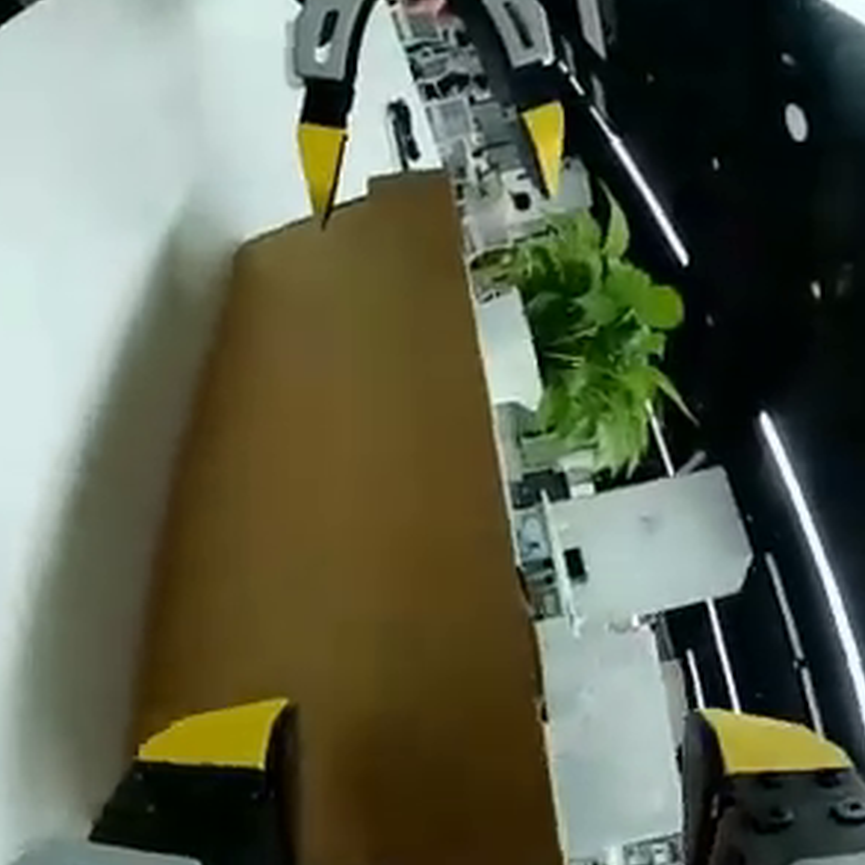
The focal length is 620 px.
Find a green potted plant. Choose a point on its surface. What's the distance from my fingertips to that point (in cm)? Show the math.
Where the fingertips would meet: at (522, 690), depth ≈ 12.8 cm
Green potted plant: at (603, 320), depth ≈ 76.6 cm
Forward = object depth - fingertip depth = 76.6 - 12.8 = 63.8 cm
Right of the fingertips ≈ 15.6 cm
Down from the fingertips ≈ -20.2 cm
Distance = √(forward² + right² + down²) = √(63.8² + 15.6² + (-20.2)²) = 68.7 cm
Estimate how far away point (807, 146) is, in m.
2.778
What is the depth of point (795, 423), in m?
3.735
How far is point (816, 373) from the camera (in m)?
3.360
